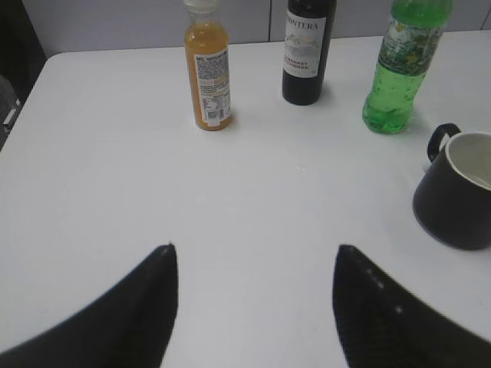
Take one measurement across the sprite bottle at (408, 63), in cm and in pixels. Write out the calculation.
Physical size ≈ 5.5 cm
Edge pixels: (379, 56), (427, 69)
Apparent size = √((427 − 379)² + (69 − 56)²) = 50 px
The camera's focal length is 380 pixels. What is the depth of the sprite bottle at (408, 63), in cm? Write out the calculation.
Depth = focal length × physical size / apparent size = 380 × 5.5 / 50 = 41.8 cm
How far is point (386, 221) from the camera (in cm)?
40.4
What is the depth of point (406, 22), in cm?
39.7
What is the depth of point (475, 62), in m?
0.640
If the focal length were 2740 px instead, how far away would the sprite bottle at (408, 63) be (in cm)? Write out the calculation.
Depth = focal length × physical size / apparent size = 2740 × 5.5 / 50 = 301.4 cm
